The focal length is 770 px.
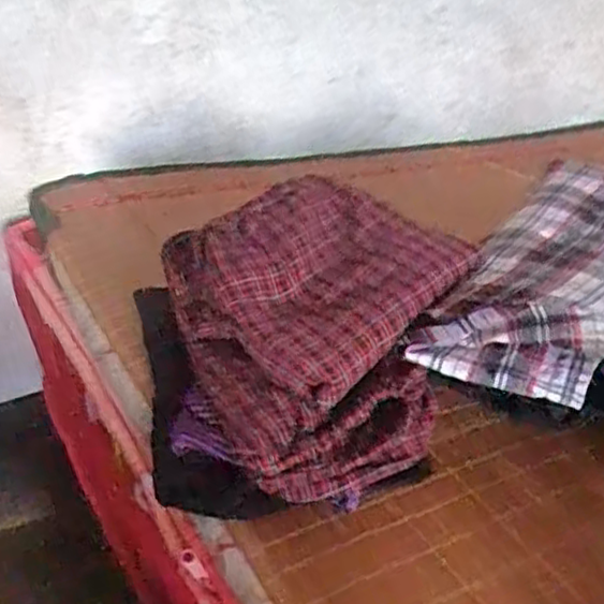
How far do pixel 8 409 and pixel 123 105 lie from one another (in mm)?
550

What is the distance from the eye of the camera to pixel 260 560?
486 millimetres

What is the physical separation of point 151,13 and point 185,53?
3.08 inches

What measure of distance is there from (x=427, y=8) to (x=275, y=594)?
1071 millimetres

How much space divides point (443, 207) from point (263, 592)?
98.3 cm

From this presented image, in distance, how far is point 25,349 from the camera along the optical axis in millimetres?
1305

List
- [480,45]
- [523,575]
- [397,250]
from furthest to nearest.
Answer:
[480,45]
[397,250]
[523,575]

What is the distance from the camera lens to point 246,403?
0.55 meters

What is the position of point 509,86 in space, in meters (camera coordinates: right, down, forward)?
(0.386, -0.401, 1.441)

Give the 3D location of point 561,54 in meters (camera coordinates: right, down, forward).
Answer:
(0.483, -0.460, 1.439)

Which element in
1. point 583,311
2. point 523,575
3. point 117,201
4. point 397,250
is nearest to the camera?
point 523,575

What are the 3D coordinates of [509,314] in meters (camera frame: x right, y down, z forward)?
(0.142, 0.009, 0.524)

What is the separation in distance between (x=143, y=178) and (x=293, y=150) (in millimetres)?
364

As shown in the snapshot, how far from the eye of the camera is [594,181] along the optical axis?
0.68m

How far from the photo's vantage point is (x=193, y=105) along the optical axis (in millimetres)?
1359

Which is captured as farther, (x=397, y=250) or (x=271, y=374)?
(x=397, y=250)

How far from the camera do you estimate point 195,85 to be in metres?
1.34

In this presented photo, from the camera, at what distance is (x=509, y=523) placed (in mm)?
505

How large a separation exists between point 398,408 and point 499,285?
123mm

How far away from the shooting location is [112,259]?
3.859 ft

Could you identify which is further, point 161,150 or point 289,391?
point 161,150

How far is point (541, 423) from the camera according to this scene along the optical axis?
59.7 centimetres

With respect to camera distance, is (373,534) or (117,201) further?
(117,201)
